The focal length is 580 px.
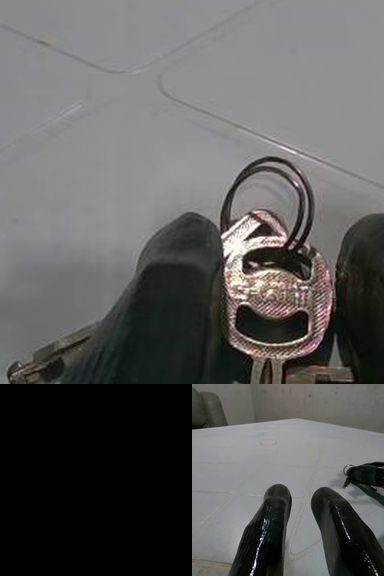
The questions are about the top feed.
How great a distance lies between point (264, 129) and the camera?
13.6cm

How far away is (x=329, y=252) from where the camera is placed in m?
0.117

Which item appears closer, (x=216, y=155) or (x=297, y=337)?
(x=297, y=337)

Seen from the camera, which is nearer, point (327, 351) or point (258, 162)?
point (327, 351)

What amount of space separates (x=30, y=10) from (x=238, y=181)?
99mm

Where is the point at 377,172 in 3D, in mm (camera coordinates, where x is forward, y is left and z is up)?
(123, -40, 4)

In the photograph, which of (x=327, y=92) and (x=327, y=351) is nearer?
(x=327, y=351)

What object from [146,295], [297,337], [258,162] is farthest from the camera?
[258,162]

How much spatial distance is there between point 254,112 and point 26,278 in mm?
65

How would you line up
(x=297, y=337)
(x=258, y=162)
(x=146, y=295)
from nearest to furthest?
(x=146, y=295) < (x=297, y=337) < (x=258, y=162)

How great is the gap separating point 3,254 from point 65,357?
1.11 inches

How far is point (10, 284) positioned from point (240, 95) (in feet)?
0.234

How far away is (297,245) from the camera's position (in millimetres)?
114

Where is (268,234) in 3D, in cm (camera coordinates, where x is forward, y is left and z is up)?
(12.3, -1.6, -0.9)

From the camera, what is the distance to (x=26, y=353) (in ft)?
0.331

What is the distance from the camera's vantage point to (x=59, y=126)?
0.469ft

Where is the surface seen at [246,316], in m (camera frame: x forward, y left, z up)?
(0.107, -0.010, -0.023)

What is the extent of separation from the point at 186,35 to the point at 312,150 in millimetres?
60

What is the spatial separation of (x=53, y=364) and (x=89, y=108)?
0.070 meters

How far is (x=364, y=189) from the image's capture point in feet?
0.392

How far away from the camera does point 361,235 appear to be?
0.102m

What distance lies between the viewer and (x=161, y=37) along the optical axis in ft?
0.550

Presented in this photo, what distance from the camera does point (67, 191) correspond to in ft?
0.416
